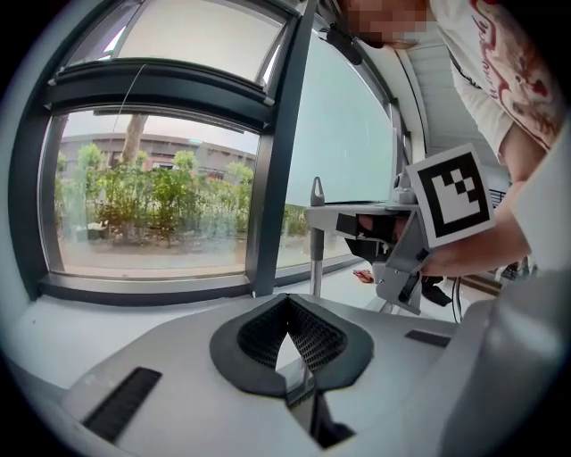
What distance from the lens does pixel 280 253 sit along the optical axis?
25.49 inches

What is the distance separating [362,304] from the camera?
512mm

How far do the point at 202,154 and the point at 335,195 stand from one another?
0.711 metres

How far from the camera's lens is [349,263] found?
38.11 inches

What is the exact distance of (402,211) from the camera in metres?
0.088

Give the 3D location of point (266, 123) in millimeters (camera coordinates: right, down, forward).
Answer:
(-74, -358, 386)

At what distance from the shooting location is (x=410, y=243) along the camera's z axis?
81 mm

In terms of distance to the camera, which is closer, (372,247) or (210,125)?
(372,247)

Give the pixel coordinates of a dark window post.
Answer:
(277,178)

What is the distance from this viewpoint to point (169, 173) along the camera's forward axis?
0.324 meters

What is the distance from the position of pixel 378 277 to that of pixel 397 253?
0.163ft

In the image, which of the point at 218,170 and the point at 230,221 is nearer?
the point at 218,170

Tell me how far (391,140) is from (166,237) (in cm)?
229.0

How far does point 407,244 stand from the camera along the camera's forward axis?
8.3 cm

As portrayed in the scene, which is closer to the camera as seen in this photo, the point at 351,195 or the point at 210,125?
the point at 210,125

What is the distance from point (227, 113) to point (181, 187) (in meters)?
0.277

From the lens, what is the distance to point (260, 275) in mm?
446

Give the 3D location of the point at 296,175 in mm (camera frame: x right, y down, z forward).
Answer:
(40, -246, 593)
